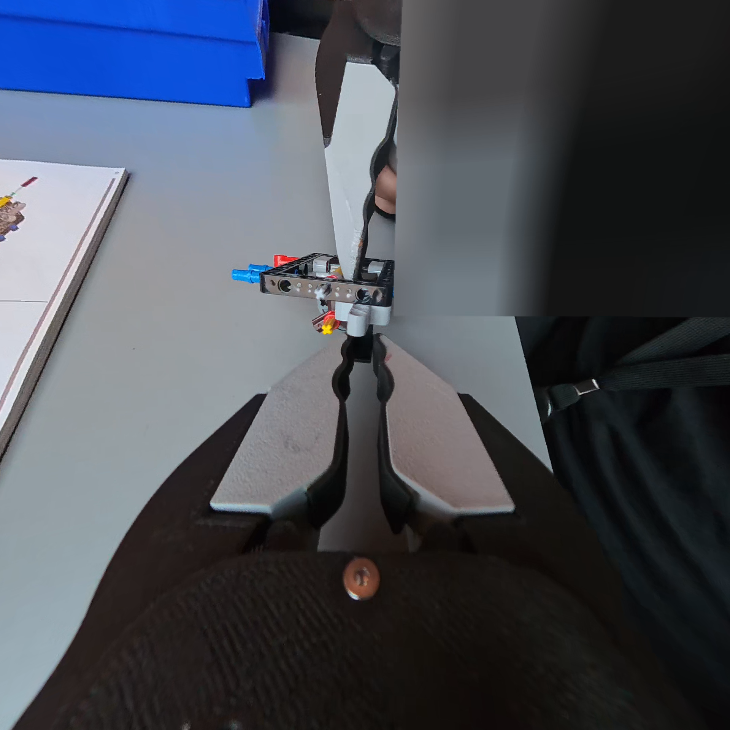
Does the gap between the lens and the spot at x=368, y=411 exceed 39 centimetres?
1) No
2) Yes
1
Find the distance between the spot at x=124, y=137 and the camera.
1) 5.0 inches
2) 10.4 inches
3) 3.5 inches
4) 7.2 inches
2
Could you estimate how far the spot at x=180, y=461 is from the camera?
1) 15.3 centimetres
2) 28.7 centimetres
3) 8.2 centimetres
1
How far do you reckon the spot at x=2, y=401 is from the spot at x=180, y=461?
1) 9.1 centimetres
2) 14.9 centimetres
1
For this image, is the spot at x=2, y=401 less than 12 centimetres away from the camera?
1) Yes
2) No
2
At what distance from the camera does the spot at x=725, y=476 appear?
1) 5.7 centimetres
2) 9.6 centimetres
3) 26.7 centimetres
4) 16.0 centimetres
4
